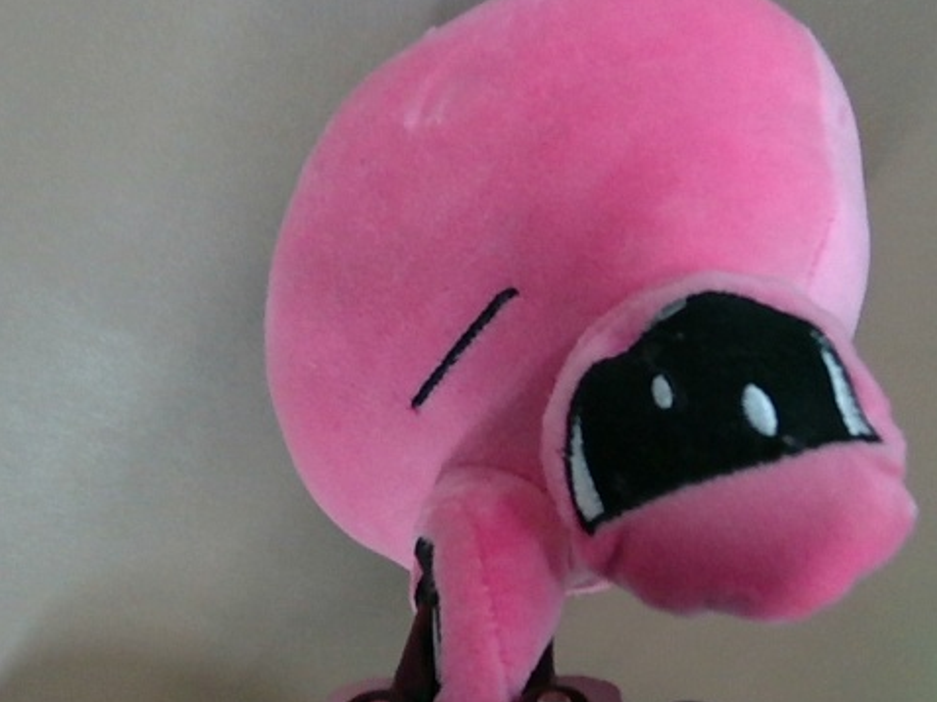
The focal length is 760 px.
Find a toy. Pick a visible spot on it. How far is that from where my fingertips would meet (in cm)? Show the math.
Where the fingertips would meet: at (484, 644), depth ≈ 16.4 cm
Toy: at (571, 265), depth ≈ 16.1 cm
Forward = object depth − fingertip depth = 16.1 − 16.4 = -0.3 cm
Right of the fingertips ≈ 1.9 cm
Down from the fingertips ≈ -8.1 cm
Total distance = √(forward² + right² + down²) = √((-0.3)² + 1.9² + (-8.1)²) = 8.3 cm
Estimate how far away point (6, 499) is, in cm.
33.2
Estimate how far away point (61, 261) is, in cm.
27.8
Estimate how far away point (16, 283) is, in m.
0.281
